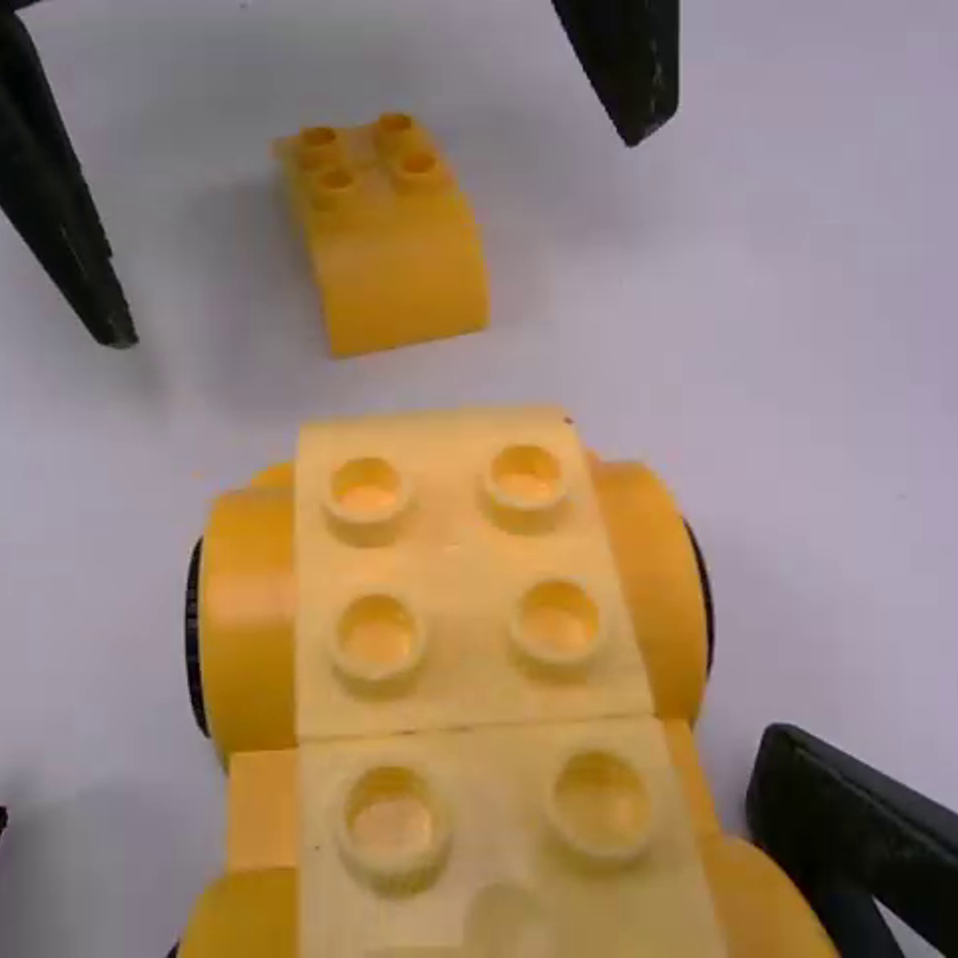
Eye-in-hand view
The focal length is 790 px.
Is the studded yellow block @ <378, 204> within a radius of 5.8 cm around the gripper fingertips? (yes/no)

No.

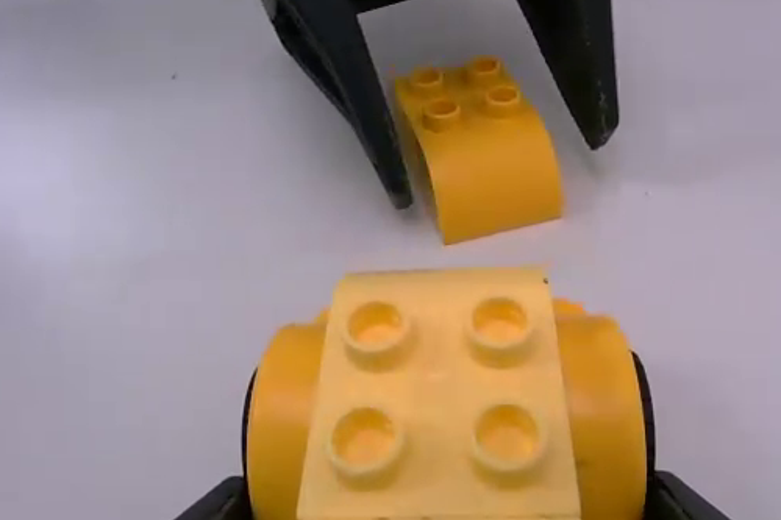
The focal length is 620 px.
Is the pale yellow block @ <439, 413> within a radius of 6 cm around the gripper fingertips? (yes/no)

Yes.

